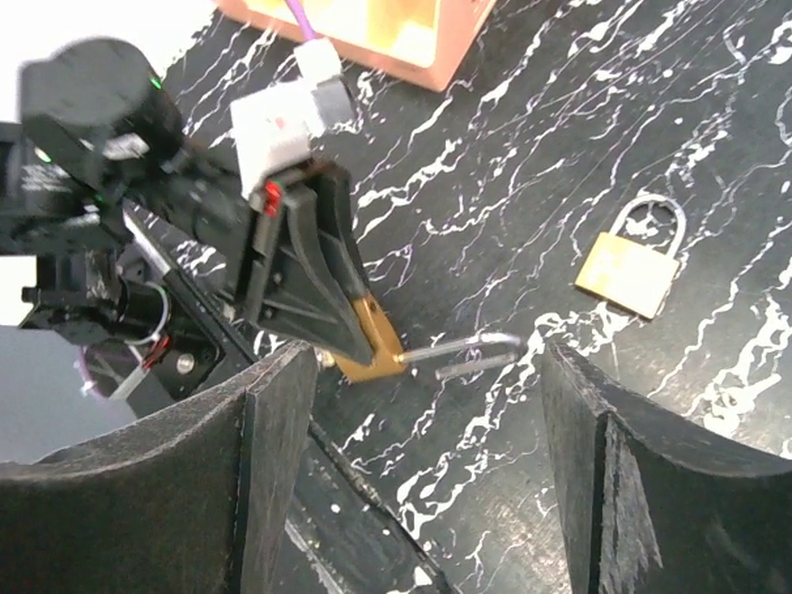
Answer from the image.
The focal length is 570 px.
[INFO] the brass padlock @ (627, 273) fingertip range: 33.8 cm
